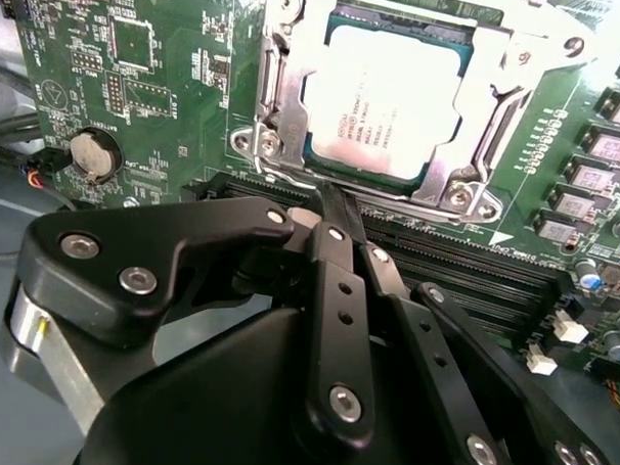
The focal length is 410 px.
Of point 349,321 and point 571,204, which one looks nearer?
point 349,321

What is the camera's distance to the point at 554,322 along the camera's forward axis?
0.150 meters

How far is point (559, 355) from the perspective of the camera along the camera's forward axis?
6.12 inches

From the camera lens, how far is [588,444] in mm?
86

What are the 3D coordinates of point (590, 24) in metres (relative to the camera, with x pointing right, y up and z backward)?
(0.076, 0.057, -0.110)

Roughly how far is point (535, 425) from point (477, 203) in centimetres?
8.1

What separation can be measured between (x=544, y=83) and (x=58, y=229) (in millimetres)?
132

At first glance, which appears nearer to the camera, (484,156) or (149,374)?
(149,374)

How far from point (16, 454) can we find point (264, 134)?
0.127 meters

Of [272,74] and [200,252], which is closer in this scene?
[200,252]

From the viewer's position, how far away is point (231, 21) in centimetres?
13.3

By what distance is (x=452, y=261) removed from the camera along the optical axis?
0.161 m

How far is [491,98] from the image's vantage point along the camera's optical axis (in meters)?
0.122

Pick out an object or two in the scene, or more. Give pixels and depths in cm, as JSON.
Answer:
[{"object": "motherboard socket", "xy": [274, 143], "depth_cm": 14.7}, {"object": "cpu", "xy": [387, 96], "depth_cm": 12.7}]

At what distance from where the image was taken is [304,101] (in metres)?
0.135

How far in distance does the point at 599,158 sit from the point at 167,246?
130mm

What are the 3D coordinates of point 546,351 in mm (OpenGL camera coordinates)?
(91, -45, -155)

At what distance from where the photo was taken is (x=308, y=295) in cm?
9.1
